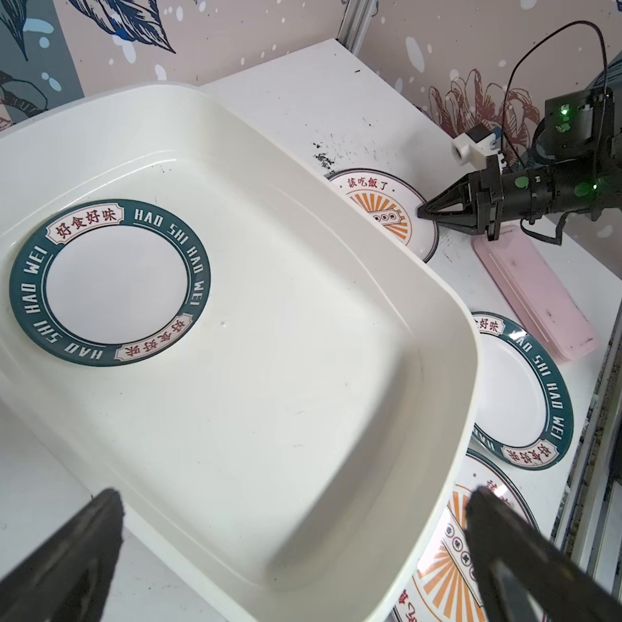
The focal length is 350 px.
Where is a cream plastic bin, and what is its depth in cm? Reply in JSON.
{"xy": [277, 443], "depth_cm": 33.6}
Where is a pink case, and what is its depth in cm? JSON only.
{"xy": [546, 309], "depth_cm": 48.5}
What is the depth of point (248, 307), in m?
0.391
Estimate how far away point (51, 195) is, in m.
0.363
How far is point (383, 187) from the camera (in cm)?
55.2
